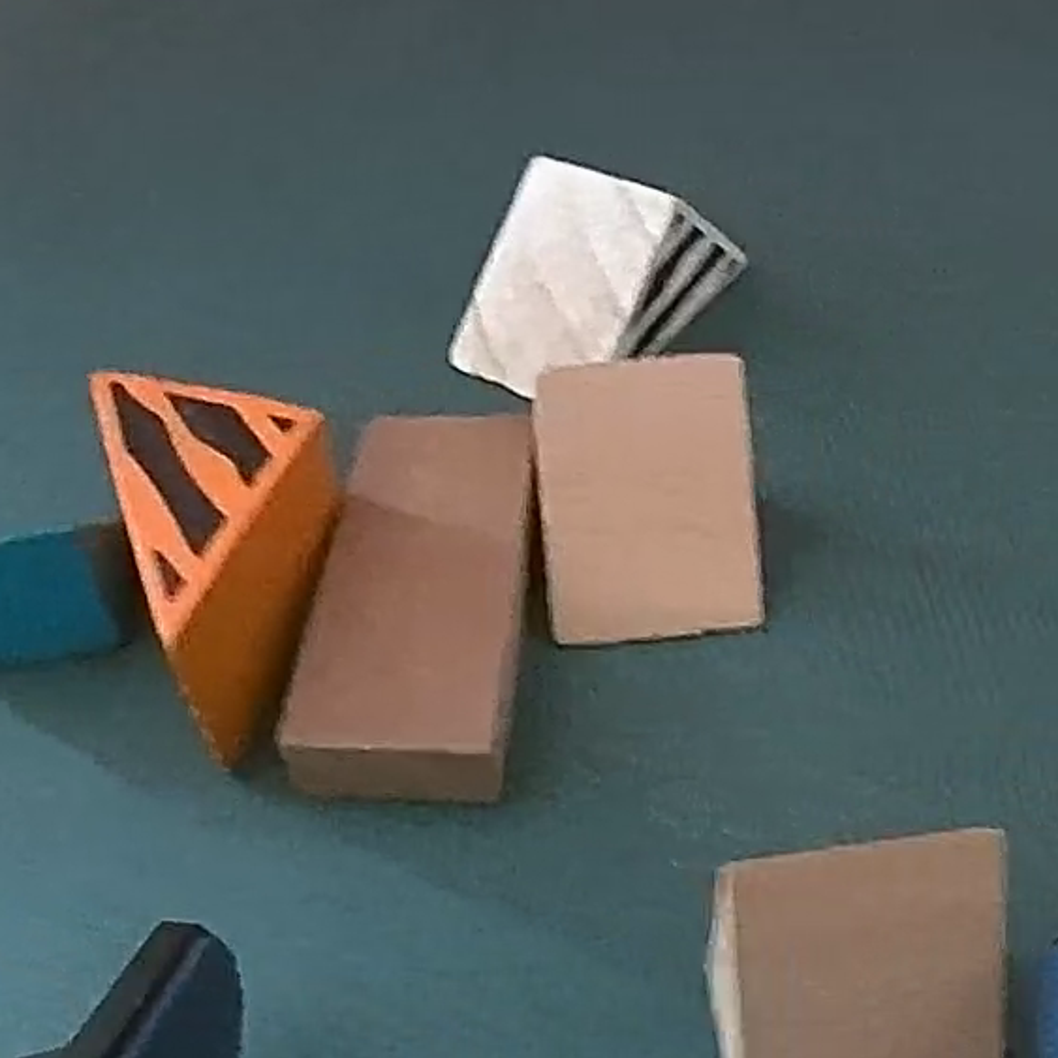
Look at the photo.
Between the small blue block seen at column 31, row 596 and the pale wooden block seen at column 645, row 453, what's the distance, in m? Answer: 0.09 meters
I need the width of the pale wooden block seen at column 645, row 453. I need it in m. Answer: 0.03 meters
